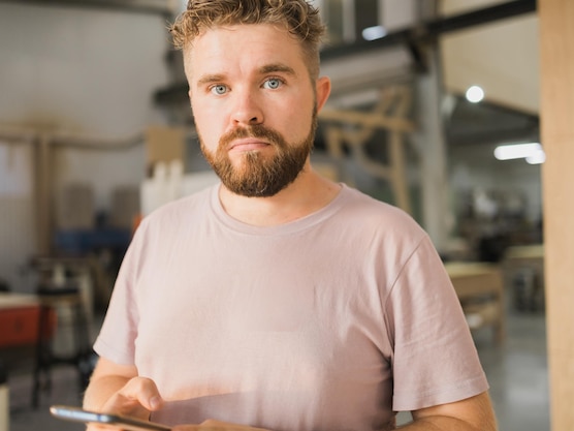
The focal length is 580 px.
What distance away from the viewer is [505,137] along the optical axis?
1504 centimetres

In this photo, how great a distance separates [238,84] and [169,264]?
16.1 inches

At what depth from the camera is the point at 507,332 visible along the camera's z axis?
7.48 m

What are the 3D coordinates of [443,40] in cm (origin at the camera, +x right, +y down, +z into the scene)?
(239, -267, 896)

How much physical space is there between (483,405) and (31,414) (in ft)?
14.6

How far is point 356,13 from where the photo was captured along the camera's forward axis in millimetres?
9388

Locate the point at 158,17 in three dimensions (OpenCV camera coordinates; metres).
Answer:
(-2.81, -4.33, 12.65)

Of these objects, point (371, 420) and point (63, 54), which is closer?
point (371, 420)

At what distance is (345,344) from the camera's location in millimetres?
1049

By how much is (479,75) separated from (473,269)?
4.12 metres

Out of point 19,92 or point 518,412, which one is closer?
point 518,412

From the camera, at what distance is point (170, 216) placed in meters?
1.32

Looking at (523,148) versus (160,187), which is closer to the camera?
(160,187)

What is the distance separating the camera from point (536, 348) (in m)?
6.47

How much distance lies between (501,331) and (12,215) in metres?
8.29

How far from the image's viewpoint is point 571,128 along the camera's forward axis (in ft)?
7.95

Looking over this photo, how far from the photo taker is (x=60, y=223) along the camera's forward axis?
1074 cm

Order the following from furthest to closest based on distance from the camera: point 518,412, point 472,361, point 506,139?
point 506,139 > point 518,412 > point 472,361

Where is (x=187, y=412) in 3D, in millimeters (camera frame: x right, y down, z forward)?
(-187, 371, 1089)

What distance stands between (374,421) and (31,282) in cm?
1069

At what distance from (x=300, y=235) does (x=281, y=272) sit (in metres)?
0.09

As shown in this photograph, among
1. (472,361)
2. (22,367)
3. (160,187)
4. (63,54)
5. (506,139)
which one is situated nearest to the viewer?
(472,361)

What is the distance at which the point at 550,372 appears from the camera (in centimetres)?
248
